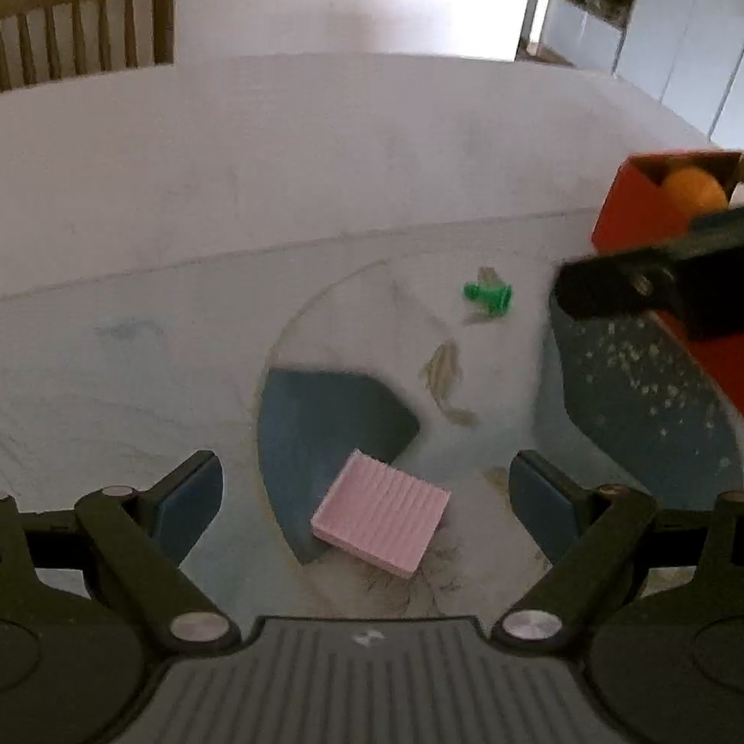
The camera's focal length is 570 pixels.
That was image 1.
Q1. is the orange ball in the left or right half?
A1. right

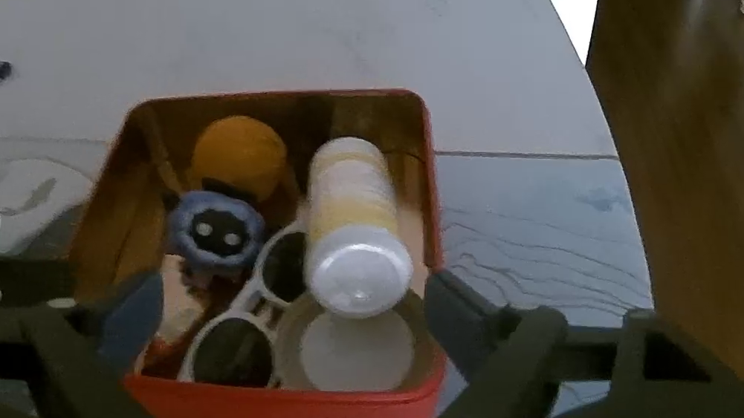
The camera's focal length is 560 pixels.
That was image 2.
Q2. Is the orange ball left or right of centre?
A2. left

